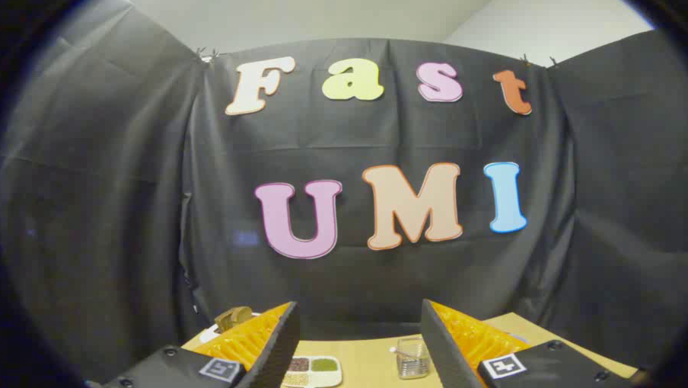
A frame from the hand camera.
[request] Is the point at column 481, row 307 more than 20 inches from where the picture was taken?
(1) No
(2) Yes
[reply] 2
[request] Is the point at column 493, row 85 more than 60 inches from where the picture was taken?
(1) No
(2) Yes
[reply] 1
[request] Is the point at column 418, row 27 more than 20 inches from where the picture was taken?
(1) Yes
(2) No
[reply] 1
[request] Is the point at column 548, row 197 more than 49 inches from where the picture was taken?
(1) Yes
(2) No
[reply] 2
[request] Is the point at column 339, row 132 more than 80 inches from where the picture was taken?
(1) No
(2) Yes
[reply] 1
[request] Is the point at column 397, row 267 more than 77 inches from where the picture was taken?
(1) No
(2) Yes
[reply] 1
